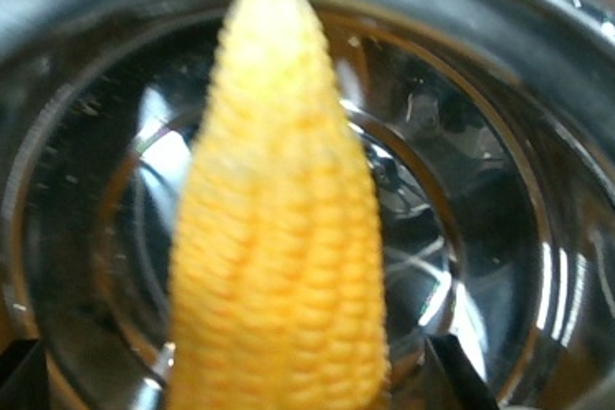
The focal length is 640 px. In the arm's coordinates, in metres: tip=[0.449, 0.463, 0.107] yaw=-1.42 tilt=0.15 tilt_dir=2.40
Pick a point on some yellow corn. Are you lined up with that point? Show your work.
Yellow corn: at (278, 209)
Going straight down, the gripper lands at: (239, 344)
Offset right in the picture ≈ 0.015 m
Offset up in the picture ≈ 0.049 m
Picture right, in the arm's axes = (cos(yaw), sin(yaw)) = (cos(-1.42), sin(-1.42)) = (0.150, -0.989)
Picture up, in the arm's axes = (-sin(yaw), cos(yaw)) = (0.989, 0.150)
Move = offset right · picture right + offset up · picture up = 0.015 · (0.150, -0.989) + 0.049 · (0.989, 0.150) = (0.051, -0.007) m
Goal = tip + move = (0.449, 0.463) + (0.051, -0.007) = (0.500, 0.456) m
Length of the move = √(0.051² + (-0.007)²) = 0.051 m
Lined up (within 0.02 m)? 0.051 ≥ 0.02, so no
